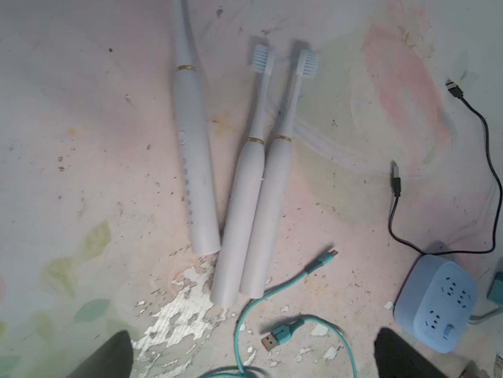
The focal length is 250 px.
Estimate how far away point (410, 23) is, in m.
0.273
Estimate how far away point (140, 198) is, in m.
0.201
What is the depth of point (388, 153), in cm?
28.3
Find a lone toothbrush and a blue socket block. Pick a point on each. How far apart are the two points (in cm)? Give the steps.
Lone toothbrush: pixel (197, 170), depth ≈ 19.4 cm
Blue socket block: pixel (438, 301), depth ≈ 29.3 cm
Offset in the image plane ≈ 29.7 cm
Depth offset = 29.3 - 19.4 = 9.9 cm
Distance = sqrt(offset in the image plane^2 + depth offset^2) = sqrt(29.7^2 + 9.9^2) = 31.3 cm
